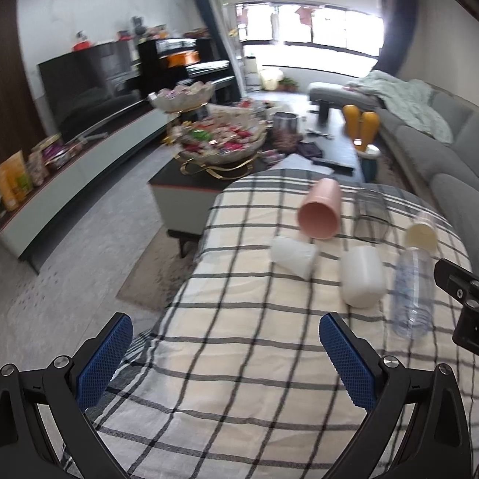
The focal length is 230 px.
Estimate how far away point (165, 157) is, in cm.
176.5
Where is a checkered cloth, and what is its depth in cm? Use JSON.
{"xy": [233, 388], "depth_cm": 22.7}
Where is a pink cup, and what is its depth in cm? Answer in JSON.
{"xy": [319, 213], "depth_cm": 34.3}
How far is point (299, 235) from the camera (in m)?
0.372
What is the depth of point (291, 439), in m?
0.177
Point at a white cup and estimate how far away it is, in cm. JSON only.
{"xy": [294, 255], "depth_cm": 29.5}
